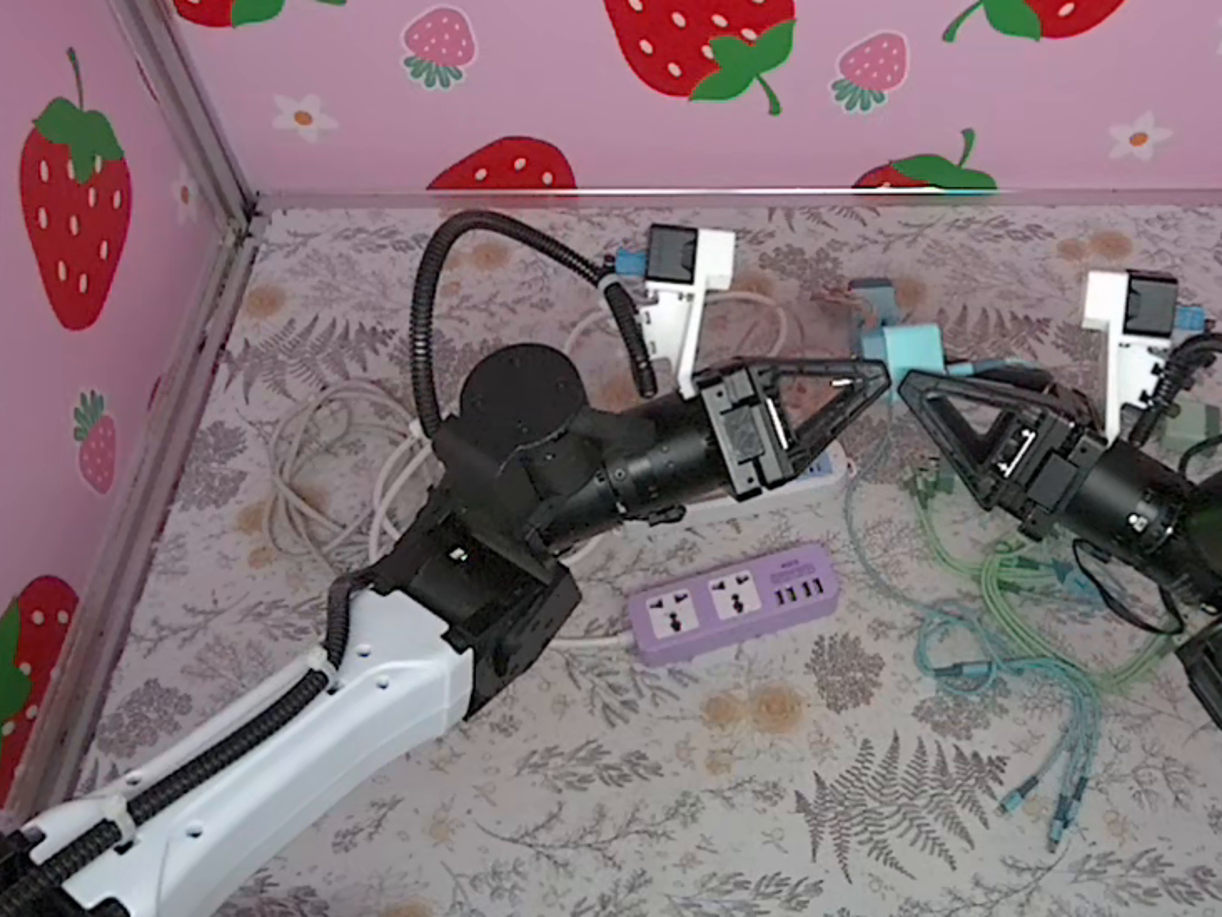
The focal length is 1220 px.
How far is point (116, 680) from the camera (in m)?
0.93
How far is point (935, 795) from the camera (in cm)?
86.8
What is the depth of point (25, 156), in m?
0.93
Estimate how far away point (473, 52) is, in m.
1.15
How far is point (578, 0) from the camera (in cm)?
110.8
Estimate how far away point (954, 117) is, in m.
1.20
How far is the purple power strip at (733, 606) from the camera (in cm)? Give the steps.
Edge pixels: (628, 634), (838, 577)
True span ≈ 16.6 cm
Span in pixels = √((838 - 628)² + (634 - 577)²) = 218 px
Depth = focal length · true span / span in pixels = 1220 · 16.6 / 218 = 92.9 cm
